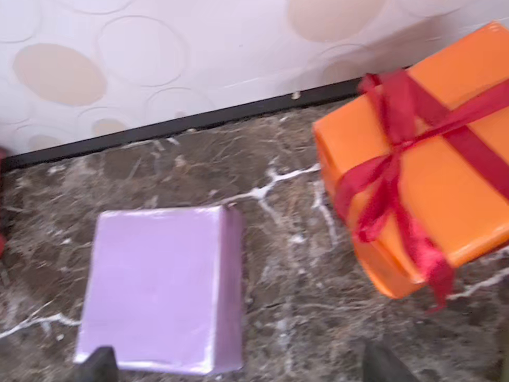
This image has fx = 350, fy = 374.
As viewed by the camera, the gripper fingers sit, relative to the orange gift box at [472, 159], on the left.
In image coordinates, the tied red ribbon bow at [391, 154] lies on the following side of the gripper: right.
